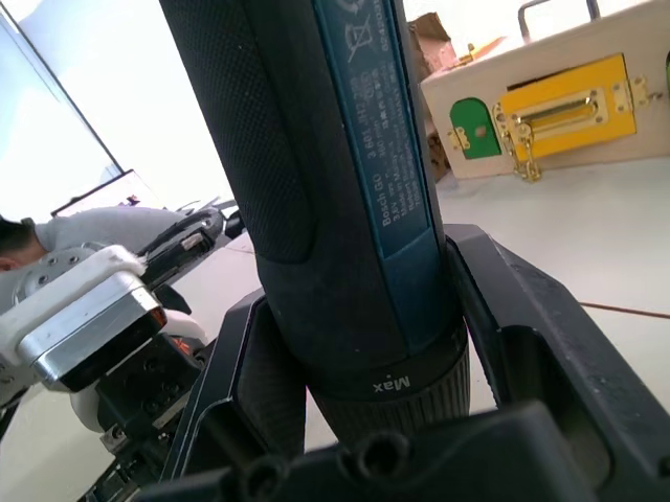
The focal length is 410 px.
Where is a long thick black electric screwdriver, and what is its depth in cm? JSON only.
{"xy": [306, 89], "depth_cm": 5.4}
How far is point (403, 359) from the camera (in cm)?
7.1
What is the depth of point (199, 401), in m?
0.06
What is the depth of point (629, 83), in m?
0.33
